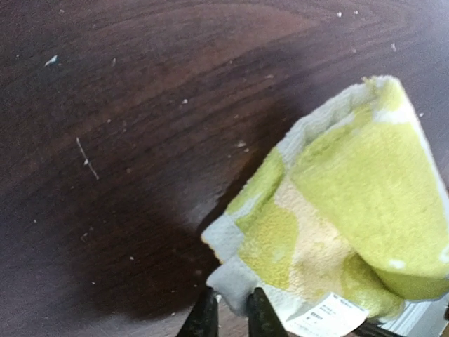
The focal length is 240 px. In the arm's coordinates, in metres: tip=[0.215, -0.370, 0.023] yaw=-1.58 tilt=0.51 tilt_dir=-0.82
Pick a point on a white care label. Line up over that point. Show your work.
White care label: pixel (334, 317)
Going straight down, the gripper lands at: (232, 298)
Offset right in the image ≈ 0.043 m
Offset up in the image ≈ -0.013 m
Image right, in the arm's axes = (cos(yaw), sin(yaw)) = (cos(-1.58), sin(-1.58)) = (-0.009, -1.000)
Image up, in the arm's axes = (-sin(yaw), cos(yaw)) = (1.000, -0.009)
Move = offset right × image right + offset up × image up = 0.043 × (-0.009, -1.000) + (-0.013) × (1.000, -0.009) = (-0.013, -0.043) m
Goal = tip + move = (0.215, -0.370) + (-0.013, -0.043) = (0.202, -0.413) m
Distance to move = √((-0.013)² + (-0.043)²) = 0.045 m
Lined up before moving (within 0.02 m)? 0.045 ≥ 0.02, so no
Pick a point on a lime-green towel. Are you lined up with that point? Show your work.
Lime-green towel: pixel (340, 214)
Going straight down, the gripper lands at: (232, 298)
Offset right in the image ≈ 0.036 m
Offset up in the image ≈ 0.039 m
Image right, in the arm's axes = (cos(yaw), sin(yaw)) = (cos(-1.58), sin(-1.58)) = (-0.009, -1.000)
Image up, in the arm's axes = (-sin(yaw), cos(yaw)) = (1.000, -0.009)
Move = offset right × image right + offset up × image up = 0.036 × (-0.009, -1.000) + 0.039 × (1.000, -0.009) = (0.039, -0.036) m
Goal = tip + move = (0.215, -0.370) + (0.039, -0.036) = (0.254, -0.406) m
Distance to move = √(0.039² + (-0.036)²) = 0.053 m
Lined up (within 0.02 m)? 0.053 ≥ 0.02, so no
